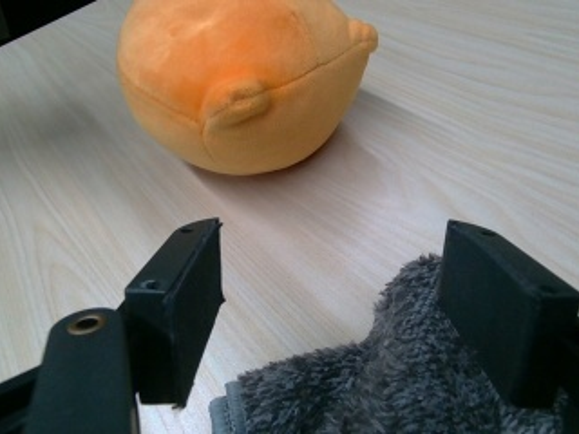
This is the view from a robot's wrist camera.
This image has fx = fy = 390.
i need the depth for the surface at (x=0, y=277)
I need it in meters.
0.238 m.

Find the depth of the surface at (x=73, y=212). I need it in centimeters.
26.3 cm.

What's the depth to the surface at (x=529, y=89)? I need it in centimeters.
25.1 cm.

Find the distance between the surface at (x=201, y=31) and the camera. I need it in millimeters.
177 mm.

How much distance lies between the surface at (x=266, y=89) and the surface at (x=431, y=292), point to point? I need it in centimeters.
11.0 cm.

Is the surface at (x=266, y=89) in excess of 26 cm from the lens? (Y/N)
N.

